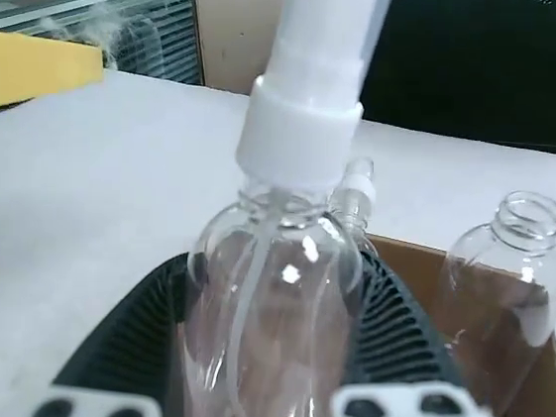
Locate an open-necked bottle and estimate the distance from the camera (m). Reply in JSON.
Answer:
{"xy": [500, 283], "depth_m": 0.164}

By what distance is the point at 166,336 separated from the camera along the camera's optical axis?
0.098 metres

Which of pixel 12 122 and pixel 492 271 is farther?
pixel 12 122

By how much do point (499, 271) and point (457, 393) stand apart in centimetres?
9.8

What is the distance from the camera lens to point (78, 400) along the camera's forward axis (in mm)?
75

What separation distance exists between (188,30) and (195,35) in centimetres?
4.0

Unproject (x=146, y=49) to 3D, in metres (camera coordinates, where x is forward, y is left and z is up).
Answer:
(1.086, 0.321, 0.389)

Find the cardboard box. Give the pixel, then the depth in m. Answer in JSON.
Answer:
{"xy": [411, 256], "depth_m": 0.231}

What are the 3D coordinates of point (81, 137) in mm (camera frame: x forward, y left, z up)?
(419, 184, 67)

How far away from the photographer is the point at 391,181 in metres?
0.366

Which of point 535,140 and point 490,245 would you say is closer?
point 490,245

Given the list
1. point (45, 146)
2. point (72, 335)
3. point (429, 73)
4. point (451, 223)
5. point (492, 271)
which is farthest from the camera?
point (429, 73)

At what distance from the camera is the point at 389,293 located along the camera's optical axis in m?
0.107

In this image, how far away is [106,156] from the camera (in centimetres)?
39.0

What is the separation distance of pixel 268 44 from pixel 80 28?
0.601 meters

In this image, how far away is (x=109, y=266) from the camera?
281 mm

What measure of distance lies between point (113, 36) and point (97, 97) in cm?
58.7

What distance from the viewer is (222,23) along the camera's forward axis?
112.7 centimetres

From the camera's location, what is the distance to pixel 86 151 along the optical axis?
0.398 m
